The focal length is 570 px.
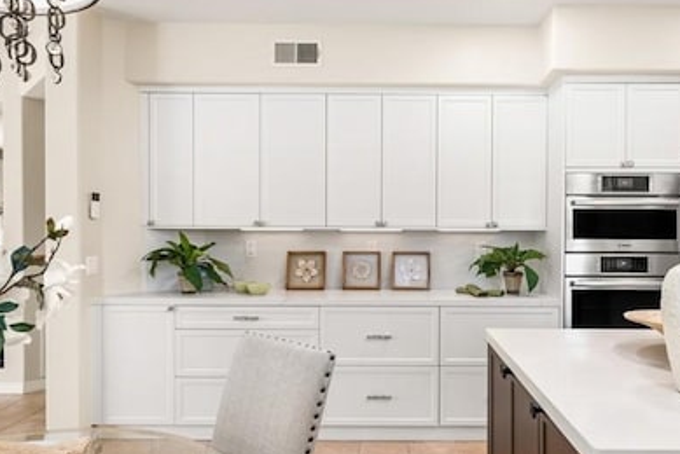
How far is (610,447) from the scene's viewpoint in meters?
1.11

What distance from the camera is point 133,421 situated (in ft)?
12.7

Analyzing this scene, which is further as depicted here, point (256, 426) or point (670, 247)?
point (670, 247)

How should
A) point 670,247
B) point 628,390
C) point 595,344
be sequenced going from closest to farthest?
1. point 628,390
2. point 595,344
3. point 670,247

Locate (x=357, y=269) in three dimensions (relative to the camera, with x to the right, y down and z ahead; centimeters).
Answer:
(15, 33, 437)

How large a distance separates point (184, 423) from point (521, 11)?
3497 mm

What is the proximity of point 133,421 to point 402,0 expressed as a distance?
127 inches

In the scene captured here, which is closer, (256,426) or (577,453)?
(577,453)

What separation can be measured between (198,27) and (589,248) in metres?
3.08

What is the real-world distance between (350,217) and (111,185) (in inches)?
65.6

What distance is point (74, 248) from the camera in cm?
379

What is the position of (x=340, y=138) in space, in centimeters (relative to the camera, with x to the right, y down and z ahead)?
(1, -63, 410)

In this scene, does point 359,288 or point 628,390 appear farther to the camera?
point 359,288

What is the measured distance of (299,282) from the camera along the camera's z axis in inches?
172

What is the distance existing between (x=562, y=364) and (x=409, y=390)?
2051 millimetres

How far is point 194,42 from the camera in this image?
162 inches

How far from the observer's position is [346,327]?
378 cm

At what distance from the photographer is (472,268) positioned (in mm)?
4293

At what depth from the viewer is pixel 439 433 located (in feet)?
12.2

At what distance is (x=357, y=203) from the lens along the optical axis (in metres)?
4.08

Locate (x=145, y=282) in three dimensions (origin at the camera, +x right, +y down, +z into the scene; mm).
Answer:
(-1382, 401, 4276)

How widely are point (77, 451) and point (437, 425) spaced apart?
2.56 meters

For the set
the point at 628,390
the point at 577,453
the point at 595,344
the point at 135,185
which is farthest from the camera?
the point at 135,185
